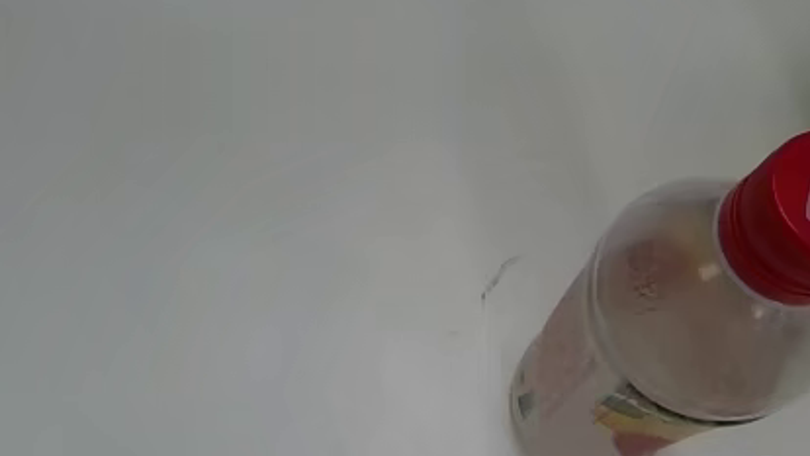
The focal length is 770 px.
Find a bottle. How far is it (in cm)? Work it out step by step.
Location: (685, 310)
Opposite edges: (662, 186), (755, 417)
Apparent size = √((755 - 662)² + (417 - 186)²) = 249 px
Real size ≈ 6.4 cm
Depth = focal length × real size / apparent size = 770 × 6.4 / 249 = 19.8 cm
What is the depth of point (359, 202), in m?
0.354
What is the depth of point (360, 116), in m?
0.371
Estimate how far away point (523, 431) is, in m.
0.324
